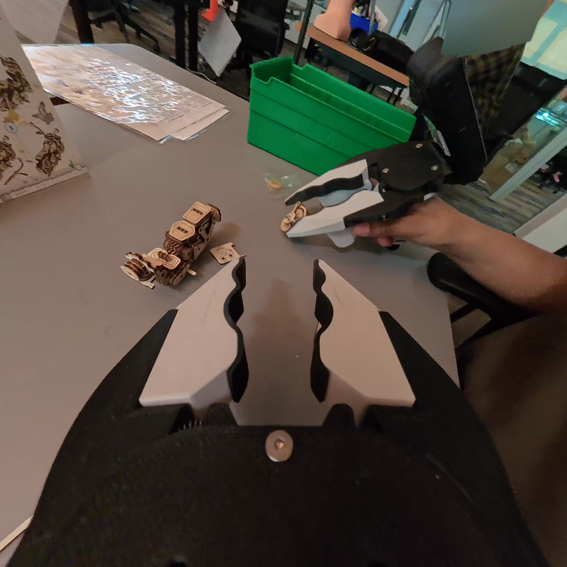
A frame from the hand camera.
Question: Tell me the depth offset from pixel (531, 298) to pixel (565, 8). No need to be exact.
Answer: Pixel (565, 8) sits 317 centimetres further back.

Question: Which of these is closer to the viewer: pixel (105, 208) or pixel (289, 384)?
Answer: Closer: pixel (289, 384)

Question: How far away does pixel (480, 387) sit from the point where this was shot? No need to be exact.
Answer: 24 centimetres.

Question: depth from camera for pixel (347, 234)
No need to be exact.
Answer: Pixel (347, 234) sits about 27 centimetres away.

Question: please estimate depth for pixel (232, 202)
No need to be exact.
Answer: Approximately 31 centimetres.

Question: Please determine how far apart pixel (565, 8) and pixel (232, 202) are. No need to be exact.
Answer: approx 652 centimetres

